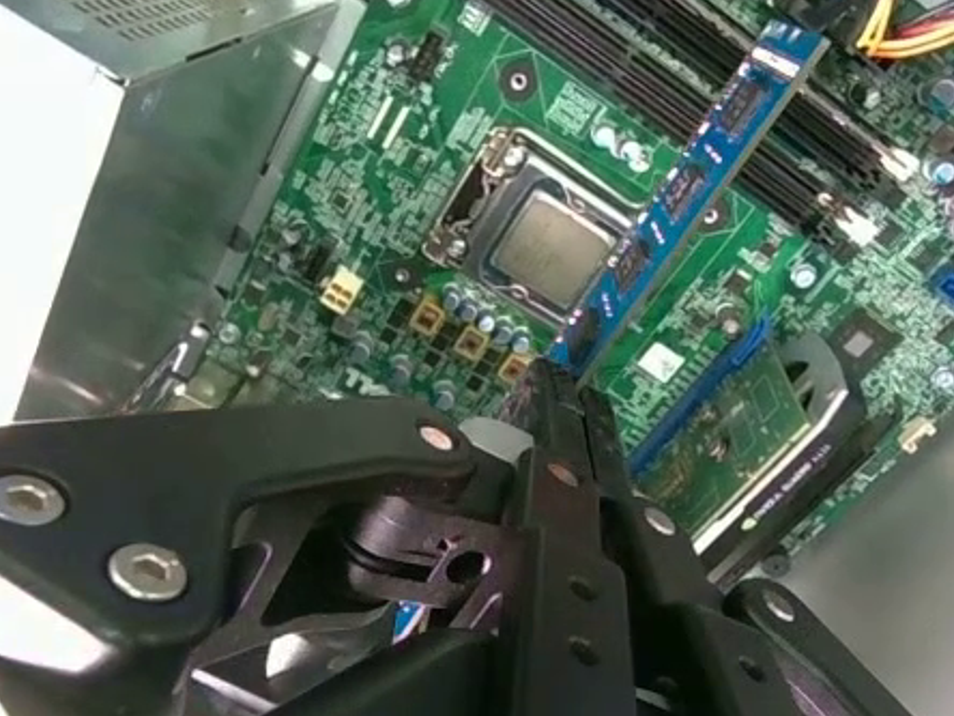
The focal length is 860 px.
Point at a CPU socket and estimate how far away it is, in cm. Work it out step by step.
Location: (529, 226)
Edges: (491, 288), (571, 160)
Span in pixels = √((571 - 491)² + (288 - 160)²) = 151 px
Actual span ≈ 4.9 cm
Depth = focal length · actual span / span in pixels = 860 · 4.9 / 151 = 27.9 cm
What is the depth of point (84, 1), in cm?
15.2
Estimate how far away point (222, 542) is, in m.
0.08
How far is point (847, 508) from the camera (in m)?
0.34
